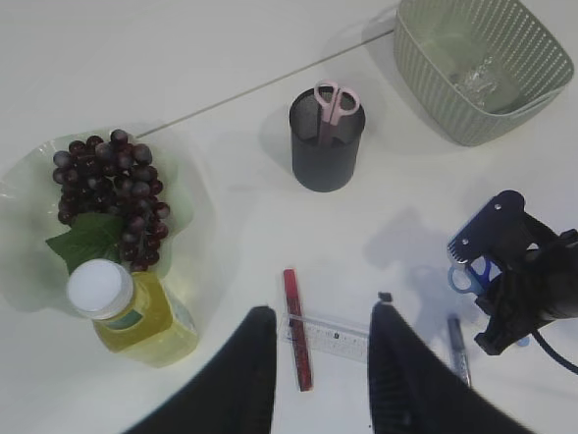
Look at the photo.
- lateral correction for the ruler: right
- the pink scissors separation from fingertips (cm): 44.8
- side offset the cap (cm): 15.3 to the left
